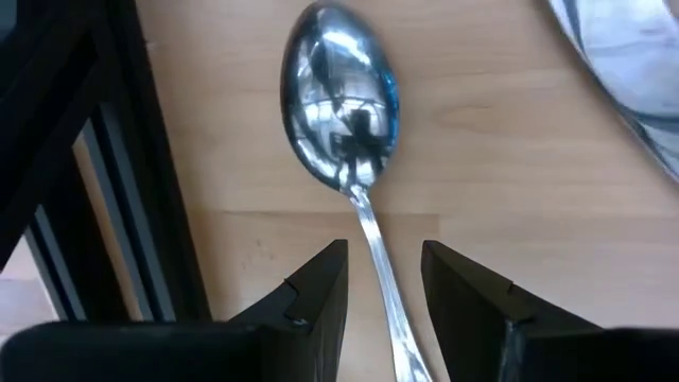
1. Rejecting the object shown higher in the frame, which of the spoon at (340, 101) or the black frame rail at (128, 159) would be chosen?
The black frame rail.
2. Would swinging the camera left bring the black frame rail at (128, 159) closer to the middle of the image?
Yes.
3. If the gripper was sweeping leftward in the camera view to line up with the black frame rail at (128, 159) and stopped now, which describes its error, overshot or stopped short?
Stopped short.
